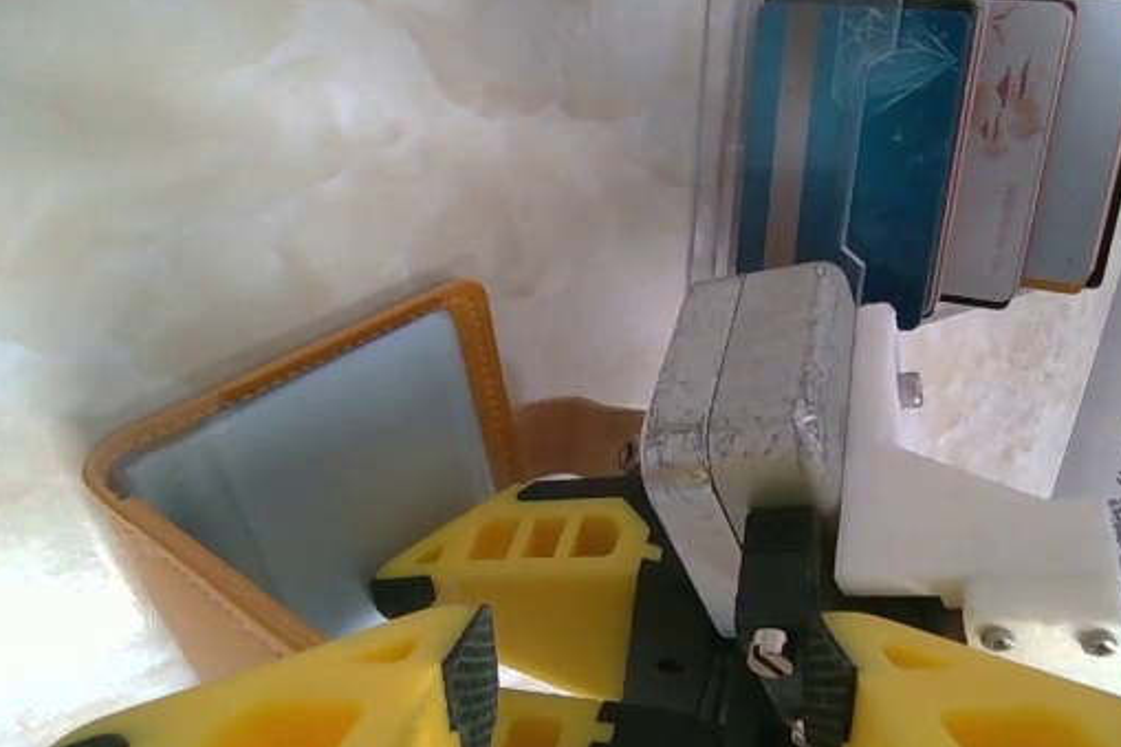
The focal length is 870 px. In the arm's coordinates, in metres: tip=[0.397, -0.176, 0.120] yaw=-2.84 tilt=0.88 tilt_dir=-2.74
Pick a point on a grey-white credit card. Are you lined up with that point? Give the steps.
Grey-white credit card: pixel (1014, 98)
Spot straight below the gripper: (212, 388)
Gap right in the picture ~ 0.200 m
Gap up in the picture ~ 0.039 m
Picture right, in the arm's axes = (cos(yaw), sin(yaw)) = (cos(-2.84), sin(-2.84)) = (-0.955, -0.297)
Picture up, in the arm's axes = (-sin(yaw), cos(yaw)) = (0.297, -0.955)
Move = gap right * picture right + gap up * picture up = 0.200 * (-0.955, -0.297) + 0.039 * (0.297, -0.955) = (-0.179, -0.097) m
Goal = tip + move = (0.397, -0.176) + (-0.179, -0.097) = (0.218, -0.273) m
Length of the move = sqrt((-0.179)**2 + (-0.097)**2) = 0.204 m
Lined up (within 0.02 m)? 0.204 >= 0.02, so no
